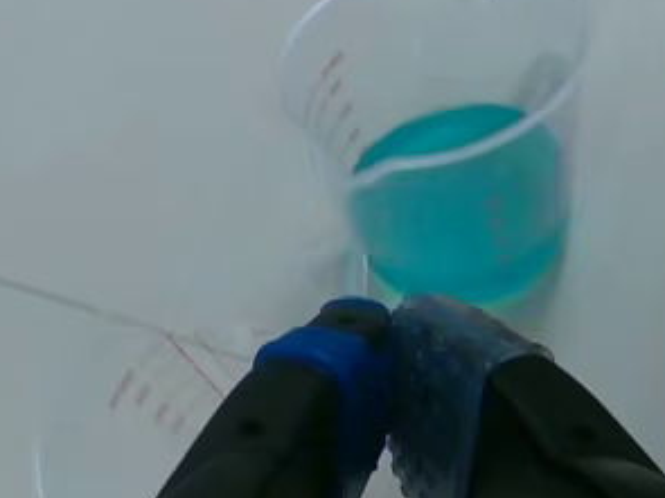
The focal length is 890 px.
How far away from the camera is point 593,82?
0.356 m

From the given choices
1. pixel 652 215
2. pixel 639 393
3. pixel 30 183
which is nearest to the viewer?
pixel 639 393

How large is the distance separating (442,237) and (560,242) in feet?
0.171

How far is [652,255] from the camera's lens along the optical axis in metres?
0.302

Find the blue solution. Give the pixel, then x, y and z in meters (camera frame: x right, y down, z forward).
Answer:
(465,201), at (0.040, -0.014, 0.271)

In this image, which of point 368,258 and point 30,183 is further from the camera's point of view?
point 30,183

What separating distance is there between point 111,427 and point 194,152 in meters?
0.134

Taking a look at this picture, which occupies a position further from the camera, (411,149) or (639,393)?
(411,149)

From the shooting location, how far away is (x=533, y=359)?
106 mm

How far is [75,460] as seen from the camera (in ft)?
1.050

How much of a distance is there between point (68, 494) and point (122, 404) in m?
0.038

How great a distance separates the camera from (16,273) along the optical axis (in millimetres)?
385

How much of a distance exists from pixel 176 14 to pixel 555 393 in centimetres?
40.2

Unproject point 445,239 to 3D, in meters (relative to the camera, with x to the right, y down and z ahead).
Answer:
(0.035, -0.003, 0.281)

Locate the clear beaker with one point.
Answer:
(111,456)

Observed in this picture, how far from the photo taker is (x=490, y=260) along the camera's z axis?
0.289m

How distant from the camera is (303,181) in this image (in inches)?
14.62

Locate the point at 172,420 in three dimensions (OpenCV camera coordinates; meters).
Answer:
(-0.058, 0.063, 0.319)

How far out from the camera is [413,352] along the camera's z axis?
0.120m
